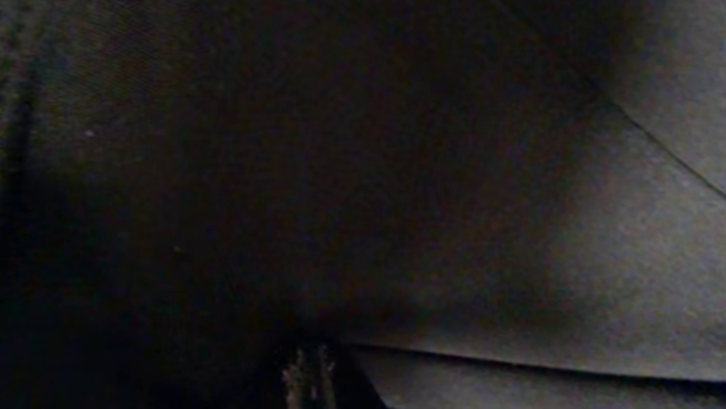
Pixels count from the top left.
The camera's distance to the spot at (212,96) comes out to nine centimetres.
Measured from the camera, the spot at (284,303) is ten centimetres away.
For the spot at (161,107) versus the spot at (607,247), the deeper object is the spot at (607,247).
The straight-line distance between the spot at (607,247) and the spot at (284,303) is seven centimetres.
